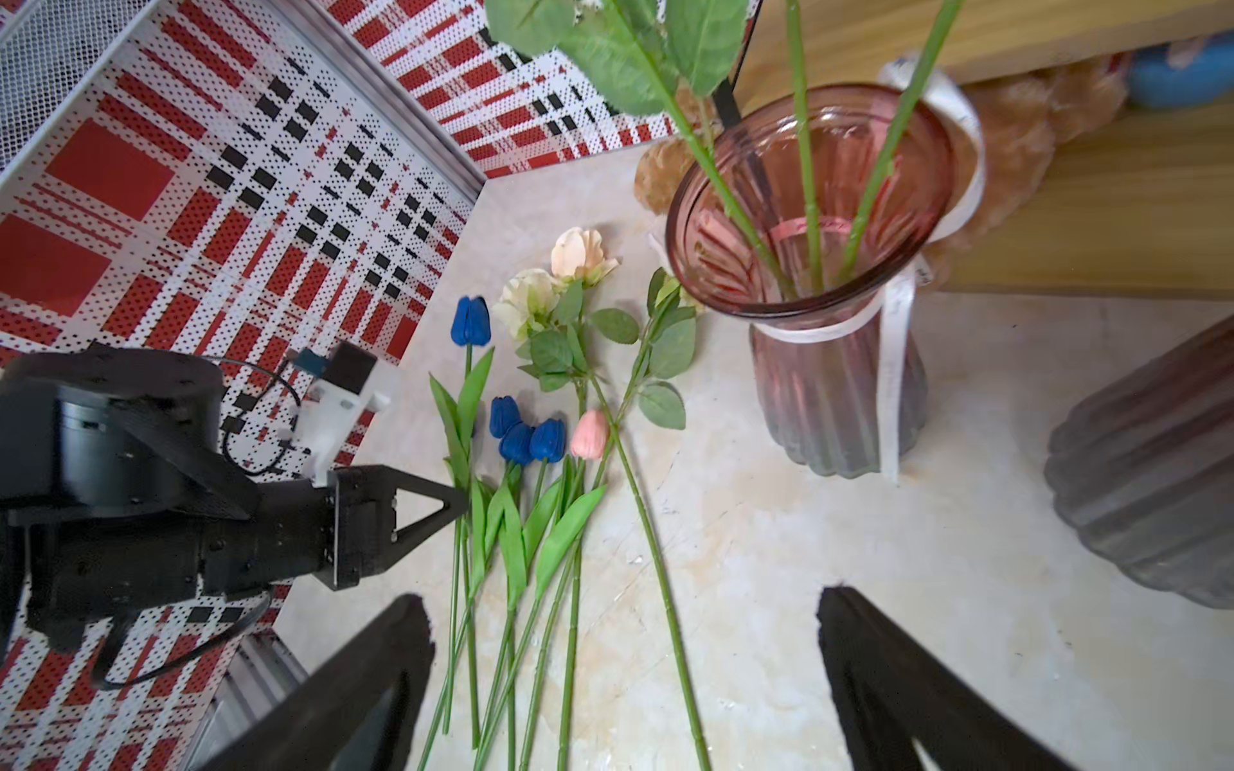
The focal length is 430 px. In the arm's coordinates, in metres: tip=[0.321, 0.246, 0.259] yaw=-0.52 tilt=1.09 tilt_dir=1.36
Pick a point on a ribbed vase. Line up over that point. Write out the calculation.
Ribbed vase: at (834, 333)
Going straight down, the gripper lands at: (813, 650)
Error right in the image ≈ 0.058 m
Error up in the image ≈ 0.104 m
Image right, in the arm's axes = (cos(yaw), sin(yaw)) = (cos(-0.52), sin(-0.52)) = (0.868, -0.497)
Image up, in the arm's axes = (-sin(yaw), cos(yaw)) = (0.497, 0.868)
Move = error right × image right + error up × image up = 0.058 × (0.868, -0.497) + 0.104 × (0.497, 0.868) = (0.102, 0.061) m
New position = tip + move = (0.321, 0.246) + (0.102, 0.061) = (0.423, 0.307) m
Length of the move = √(0.102² + 0.061²) = 0.119 m
Already lined up (within 0.02 m)? 0.119 ≥ 0.02, so no
